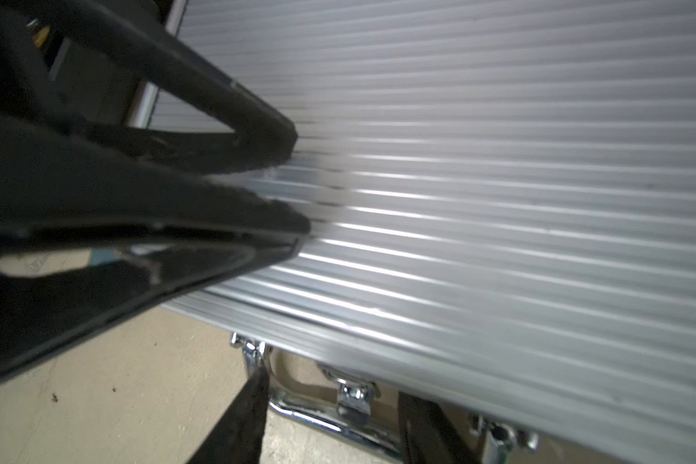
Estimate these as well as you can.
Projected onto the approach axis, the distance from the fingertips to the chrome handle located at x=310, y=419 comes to 19 millimeters.
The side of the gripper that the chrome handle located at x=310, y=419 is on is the left.
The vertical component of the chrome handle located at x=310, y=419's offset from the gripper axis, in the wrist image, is 46 millimeters down.
